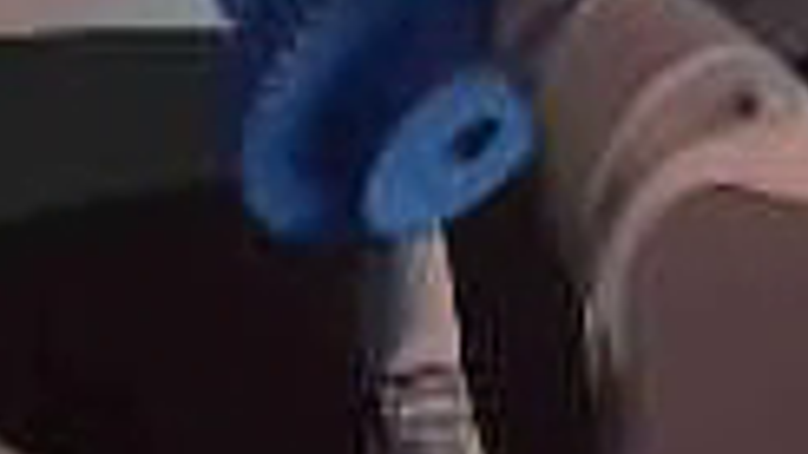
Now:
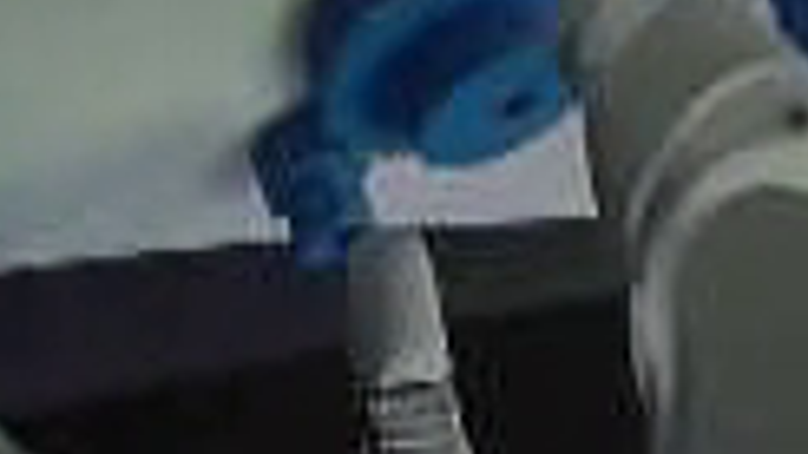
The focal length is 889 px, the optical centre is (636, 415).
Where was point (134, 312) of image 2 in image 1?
[71, 107]
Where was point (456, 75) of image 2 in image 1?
moved
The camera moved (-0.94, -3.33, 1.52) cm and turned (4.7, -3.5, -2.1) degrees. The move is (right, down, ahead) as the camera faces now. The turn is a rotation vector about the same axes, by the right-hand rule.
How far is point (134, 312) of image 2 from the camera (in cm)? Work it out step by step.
Same point in image 1: (71, 107)
Lens distortion: too large to triangulate
Estimated depth ≈ 20.5 cm
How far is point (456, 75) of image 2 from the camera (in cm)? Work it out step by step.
Same point in image 1: it moved, so can't triangulate
Estimated depth ≈ 13.9 cm
